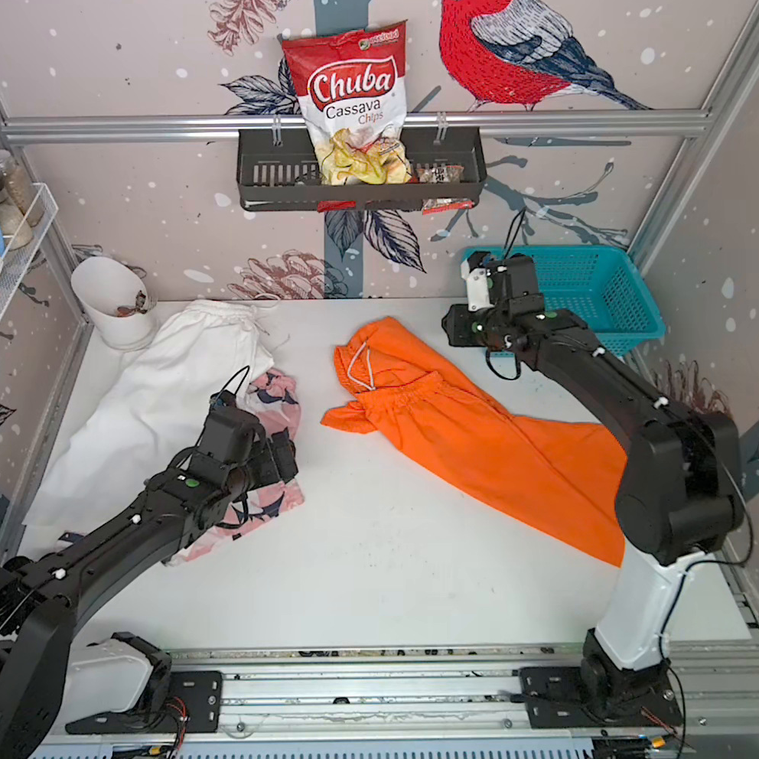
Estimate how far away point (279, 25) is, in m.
0.864
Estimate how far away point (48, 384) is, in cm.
116.0
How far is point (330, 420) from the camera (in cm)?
103.4
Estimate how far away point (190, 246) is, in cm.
118.5
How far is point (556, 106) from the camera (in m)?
0.964
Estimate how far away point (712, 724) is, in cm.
73.0
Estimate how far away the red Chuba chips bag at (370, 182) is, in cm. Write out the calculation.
Edge pixels: (325, 184), (414, 180)
Actual size ≈ 14.6 cm
Apparent size = √((414 - 325)² + (184 - 180)²) = 89 px
Focal length ≈ 560 px
Depth = focal length × actual size / apparent size = 560 × 14.6 / 89 = 91.9 cm
